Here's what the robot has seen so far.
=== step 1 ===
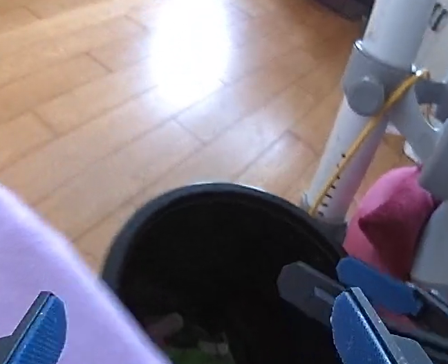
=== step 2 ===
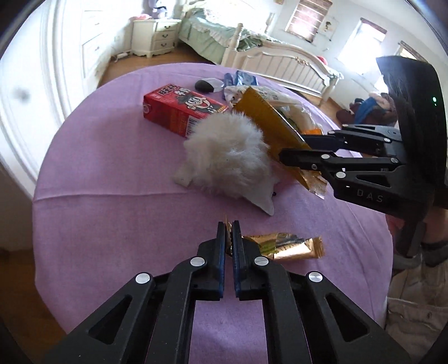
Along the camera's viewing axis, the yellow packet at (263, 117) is 0.16 m out.
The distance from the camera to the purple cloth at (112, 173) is 0.14 m.
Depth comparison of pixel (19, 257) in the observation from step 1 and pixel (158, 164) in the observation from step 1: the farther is pixel (158, 164) in the observation from step 1.
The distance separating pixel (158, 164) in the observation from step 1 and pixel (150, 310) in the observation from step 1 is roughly 0.53 m.
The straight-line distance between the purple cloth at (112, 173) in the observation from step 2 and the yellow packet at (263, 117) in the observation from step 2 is 0.16 m.
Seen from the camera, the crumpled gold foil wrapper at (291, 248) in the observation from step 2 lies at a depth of 0.13 m.
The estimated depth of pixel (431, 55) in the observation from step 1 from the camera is 1.96 m.
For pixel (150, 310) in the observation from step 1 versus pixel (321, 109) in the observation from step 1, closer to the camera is pixel (150, 310) in the observation from step 1.
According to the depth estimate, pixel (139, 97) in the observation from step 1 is 1.21 m from the camera.
